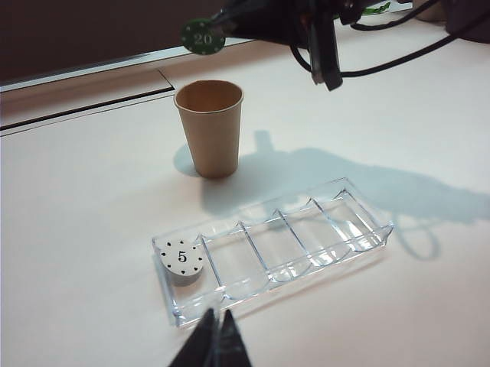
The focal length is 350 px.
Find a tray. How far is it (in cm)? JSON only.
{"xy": [278, 241], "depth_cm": 33.3}
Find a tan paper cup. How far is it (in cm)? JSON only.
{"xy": [208, 105], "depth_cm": 41.0}
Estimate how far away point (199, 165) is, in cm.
40.2
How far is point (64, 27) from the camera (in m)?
0.568
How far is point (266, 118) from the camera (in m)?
0.510
